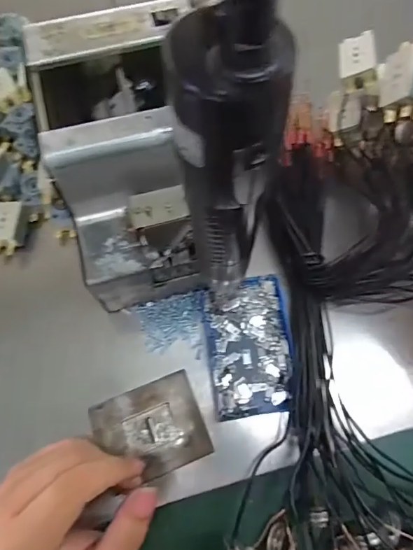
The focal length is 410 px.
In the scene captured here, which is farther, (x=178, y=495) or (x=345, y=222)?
(x=345, y=222)

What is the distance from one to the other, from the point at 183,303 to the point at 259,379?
9.2 cm

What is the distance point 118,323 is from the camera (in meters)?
0.36

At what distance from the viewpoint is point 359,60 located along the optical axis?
339 mm

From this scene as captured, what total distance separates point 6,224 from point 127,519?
265mm

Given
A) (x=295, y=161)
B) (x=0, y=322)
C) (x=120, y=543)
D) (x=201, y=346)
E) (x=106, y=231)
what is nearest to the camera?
(x=120, y=543)

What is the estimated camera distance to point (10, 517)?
221 mm

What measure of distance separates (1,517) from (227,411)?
16.5cm

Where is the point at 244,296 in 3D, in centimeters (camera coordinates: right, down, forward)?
(3.3, 1.9, 35.8)

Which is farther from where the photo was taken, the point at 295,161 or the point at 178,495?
the point at 295,161

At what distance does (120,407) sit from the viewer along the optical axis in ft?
1.01

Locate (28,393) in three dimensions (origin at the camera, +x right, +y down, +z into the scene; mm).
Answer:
(-257, 171, 591)

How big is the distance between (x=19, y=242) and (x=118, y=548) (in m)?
0.26

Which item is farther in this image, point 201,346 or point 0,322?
point 0,322

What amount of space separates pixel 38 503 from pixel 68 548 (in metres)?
0.03

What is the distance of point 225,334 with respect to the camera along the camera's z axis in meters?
0.35

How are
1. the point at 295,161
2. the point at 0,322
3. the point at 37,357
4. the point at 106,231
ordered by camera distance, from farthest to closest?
1. the point at 37,357
2. the point at 0,322
3. the point at 295,161
4. the point at 106,231

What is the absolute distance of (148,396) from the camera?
0.31m

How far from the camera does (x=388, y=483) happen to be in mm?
309

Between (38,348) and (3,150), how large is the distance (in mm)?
317

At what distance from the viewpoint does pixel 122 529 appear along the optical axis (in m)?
0.23

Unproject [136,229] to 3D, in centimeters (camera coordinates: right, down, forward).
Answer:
(-4.8, -3.1, 27.7)

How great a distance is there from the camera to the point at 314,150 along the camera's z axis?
0.39 m
